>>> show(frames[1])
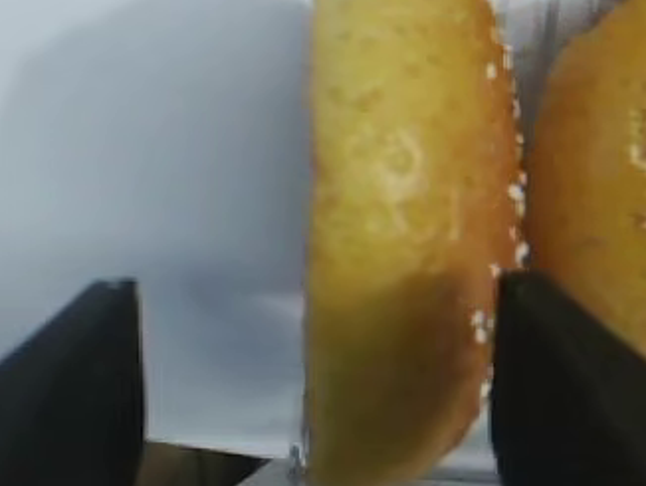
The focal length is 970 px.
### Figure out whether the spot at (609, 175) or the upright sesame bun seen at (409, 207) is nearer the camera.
the upright sesame bun seen at (409, 207)

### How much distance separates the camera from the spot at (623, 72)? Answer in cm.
16.9 centimetres

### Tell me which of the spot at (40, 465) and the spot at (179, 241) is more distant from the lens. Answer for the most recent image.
the spot at (179, 241)

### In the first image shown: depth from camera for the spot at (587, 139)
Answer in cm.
17.0 centimetres

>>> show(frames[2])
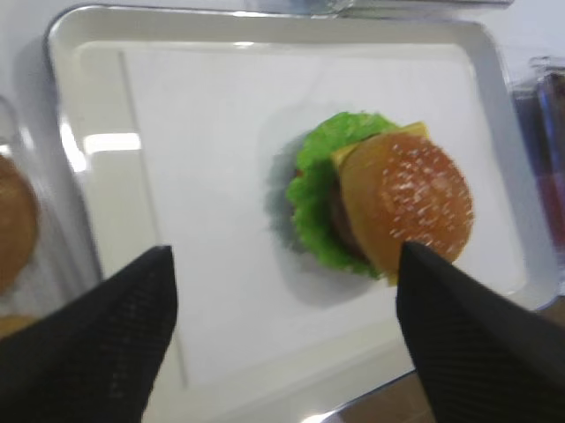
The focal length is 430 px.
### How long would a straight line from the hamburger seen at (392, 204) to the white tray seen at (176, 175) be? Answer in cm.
12.6 centimetres

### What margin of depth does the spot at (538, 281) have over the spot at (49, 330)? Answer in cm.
31.3 centimetres

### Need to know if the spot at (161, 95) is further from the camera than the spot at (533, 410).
yes

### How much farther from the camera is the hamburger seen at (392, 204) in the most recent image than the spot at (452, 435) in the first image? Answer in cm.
9.4 centimetres

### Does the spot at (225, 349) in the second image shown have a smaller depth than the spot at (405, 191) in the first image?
no

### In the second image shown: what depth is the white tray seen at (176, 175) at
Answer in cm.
25.7 centimetres

